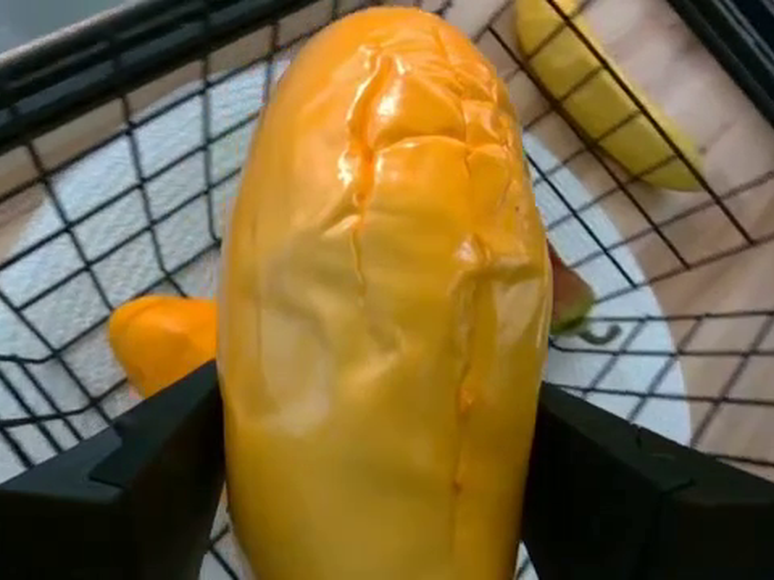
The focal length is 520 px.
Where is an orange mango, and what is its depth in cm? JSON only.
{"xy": [382, 290], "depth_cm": 6.8}
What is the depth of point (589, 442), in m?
0.07
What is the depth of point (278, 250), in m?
0.07
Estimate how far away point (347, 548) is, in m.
0.07
